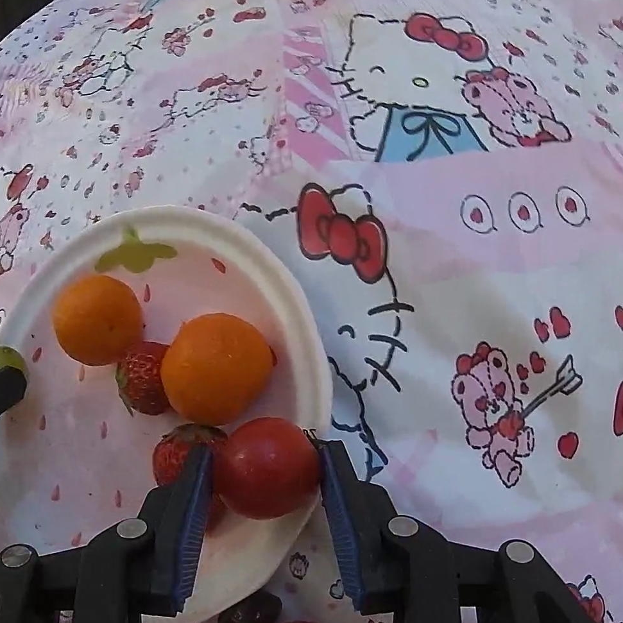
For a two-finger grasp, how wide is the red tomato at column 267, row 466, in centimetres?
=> 3.3 cm
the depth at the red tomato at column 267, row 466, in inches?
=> 4.5 in
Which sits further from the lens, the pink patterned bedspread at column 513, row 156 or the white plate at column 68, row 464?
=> the white plate
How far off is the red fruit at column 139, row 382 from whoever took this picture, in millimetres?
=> 158 mm
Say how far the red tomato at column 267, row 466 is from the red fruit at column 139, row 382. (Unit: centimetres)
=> 7.2 cm
